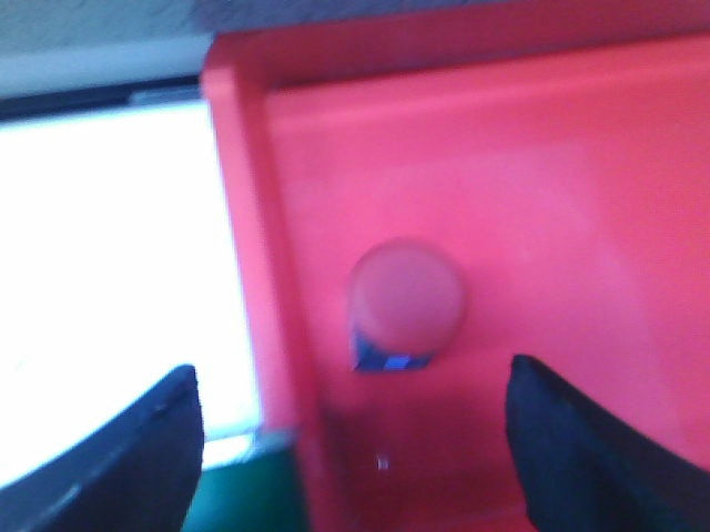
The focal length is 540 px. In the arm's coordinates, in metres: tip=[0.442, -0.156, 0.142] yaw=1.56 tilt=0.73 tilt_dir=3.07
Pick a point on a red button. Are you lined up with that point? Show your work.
Red button: pixel (407, 300)
Going straight down, the gripper lands at: (350, 435)
Gap right in the image ≈ 0.017 m
Gap up in the image ≈ 0.034 m
Image right, in the arm's axes = (cos(yaw), sin(yaw)) = (cos(1.56), sin(1.56)) = (0.011, 1.000)
Image up, in the arm's axes = (-sin(yaw), cos(yaw)) = (-1.000, 0.011)
Move = gap right × image right + gap up × image up = 0.017 × (0.011, 1.000) + 0.034 × (-1.000, 0.011) = (-0.034, 0.017) m
New position = tip + move = (0.442, -0.156) + (-0.034, 0.017) = (0.408, -0.139) m
Length of the move = √((-0.034)² + 0.017²) = 0.038 m
Lined up (within 0.02 m)? 0.038 ≥ 0.02, so no
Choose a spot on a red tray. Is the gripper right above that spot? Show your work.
Red tray: pixel (250, 222)
Going straight down, the gripper lands at: (350, 435)
Gap right in the image ≈ -0.040 m
Gap up in the image ≈ 0.080 m
Image right, in the arm's axes = (cos(yaw), sin(yaw)) = (cos(1.56), sin(1.56)) = (0.011, 1.000)
Image up, in the arm's axes = (-sin(yaw), cos(yaw)) = (-1.000, 0.011)
Move = gap right × image right + gap up × image up = -0.040 × (0.011, 1.000) + 0.080 × (-1.000, 0.011) = (-0.080, -0.039) m
New position = tip + move = (0.442, -0.156) + (-0.080, -0.039) = (0.362, -0.195) m
Length of the move = √((-0.080)² + (-0.039)²) = 0.089 m
Lined up (within 0.02 m)? 0.089 ≥ 0.02, so no
